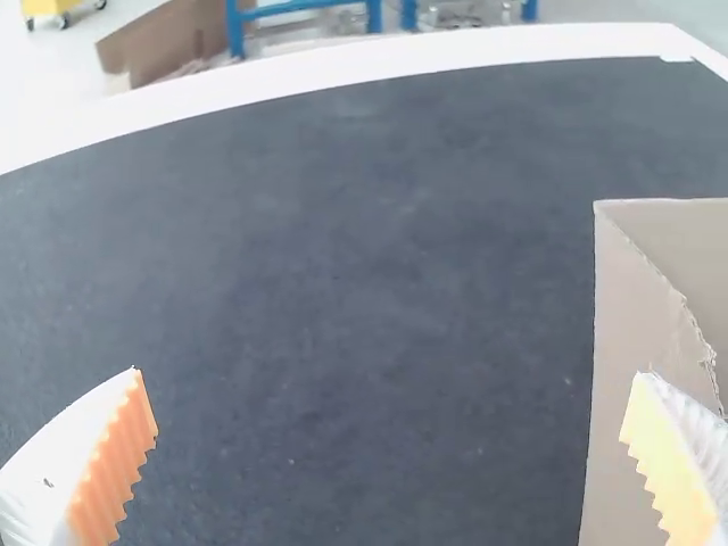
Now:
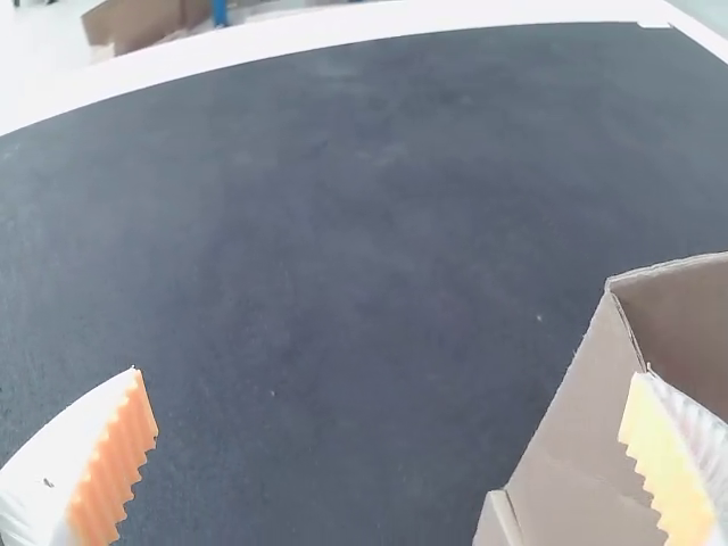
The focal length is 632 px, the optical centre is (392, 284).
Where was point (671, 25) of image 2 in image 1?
[694, 59]
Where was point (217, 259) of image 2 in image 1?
[234, 314]
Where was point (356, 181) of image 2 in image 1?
[378, 231]
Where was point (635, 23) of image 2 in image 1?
[657, 57]
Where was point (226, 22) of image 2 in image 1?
[243, 53]
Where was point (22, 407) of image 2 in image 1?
hidden
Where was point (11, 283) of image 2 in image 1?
[21, 331]
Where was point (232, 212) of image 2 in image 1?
[249, 263]
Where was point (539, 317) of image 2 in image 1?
[569, 382]
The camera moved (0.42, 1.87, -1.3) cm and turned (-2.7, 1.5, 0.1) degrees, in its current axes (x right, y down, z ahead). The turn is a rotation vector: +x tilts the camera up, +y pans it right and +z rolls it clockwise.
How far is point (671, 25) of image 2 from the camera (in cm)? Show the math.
Match in image 1: (694, 59)
Lens distortion: too large to triangulate
Depth ≈ 81.2 cm
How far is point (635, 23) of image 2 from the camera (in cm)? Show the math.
Match in image 1: (657, 57)
Lens distortion: too large to triangulate
Depth ≈ 79.6 cm
